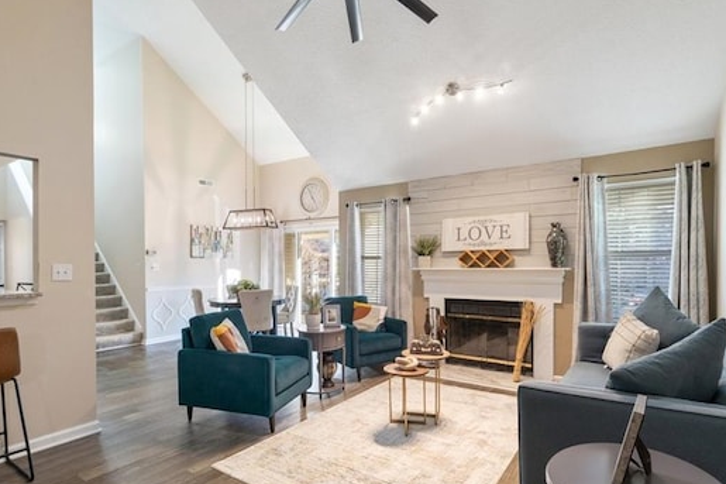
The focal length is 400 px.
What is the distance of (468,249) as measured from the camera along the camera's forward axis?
17.4 ft

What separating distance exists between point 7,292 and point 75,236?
1.91 ft

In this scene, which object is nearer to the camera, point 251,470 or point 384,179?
point 251,470

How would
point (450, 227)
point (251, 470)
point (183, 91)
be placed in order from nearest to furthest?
1. point (251, 470)
2. point (450, 227)
3. point (183, 91)

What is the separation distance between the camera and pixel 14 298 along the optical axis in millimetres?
2712

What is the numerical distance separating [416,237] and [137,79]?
5.43m

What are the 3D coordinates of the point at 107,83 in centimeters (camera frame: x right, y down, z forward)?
(-465, -286, 738)

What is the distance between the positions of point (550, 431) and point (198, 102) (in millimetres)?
8084

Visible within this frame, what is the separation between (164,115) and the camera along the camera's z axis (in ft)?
23.5

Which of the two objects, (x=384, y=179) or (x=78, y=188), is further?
(x=384, y=179)

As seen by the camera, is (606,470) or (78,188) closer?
(606,470)

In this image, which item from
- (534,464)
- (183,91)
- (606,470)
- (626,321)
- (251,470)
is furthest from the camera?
(183,91)

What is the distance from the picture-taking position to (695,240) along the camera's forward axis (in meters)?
3.92

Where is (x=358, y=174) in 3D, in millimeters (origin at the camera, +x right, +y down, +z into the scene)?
(-72, -987, 6024)

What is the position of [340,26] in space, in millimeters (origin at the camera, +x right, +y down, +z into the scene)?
(-220, -2033, 3926)

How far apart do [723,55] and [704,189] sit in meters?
1.26

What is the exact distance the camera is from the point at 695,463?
4.71 feet

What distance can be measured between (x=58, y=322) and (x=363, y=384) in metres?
2.87

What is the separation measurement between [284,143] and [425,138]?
13.6 ft

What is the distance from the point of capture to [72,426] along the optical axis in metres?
2.95

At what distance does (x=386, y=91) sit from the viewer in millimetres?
4487

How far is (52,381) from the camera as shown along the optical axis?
9.43ft

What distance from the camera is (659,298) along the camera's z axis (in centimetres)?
304
